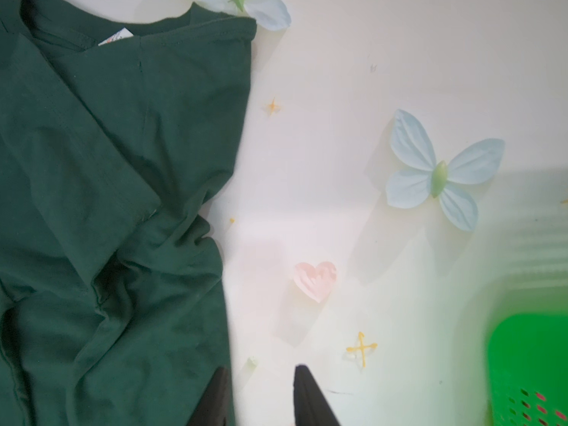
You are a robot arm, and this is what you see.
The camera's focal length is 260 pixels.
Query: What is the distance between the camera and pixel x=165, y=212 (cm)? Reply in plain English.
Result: Seen from the camera, pixel x=165, y=212 lies at a depth of 20.5 cm.
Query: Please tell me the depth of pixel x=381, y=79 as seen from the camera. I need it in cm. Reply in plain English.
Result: The distance from the camera to pixel x=381, y=79 is 25.7 cm.
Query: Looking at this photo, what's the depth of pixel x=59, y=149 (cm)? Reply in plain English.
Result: The estimated depth of pixel x=59, y=149 from the camera is 19.8 cm.
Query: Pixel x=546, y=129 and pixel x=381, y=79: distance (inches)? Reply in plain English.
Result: Going straight from pixel x=546, y=129 to pixel x=381, y=79 covers 6.4 in.
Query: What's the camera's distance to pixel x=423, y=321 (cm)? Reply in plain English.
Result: The z-distance from the camera to pixel x=423, y=321 is 23.0 cm.
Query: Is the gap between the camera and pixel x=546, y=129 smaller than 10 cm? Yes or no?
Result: no
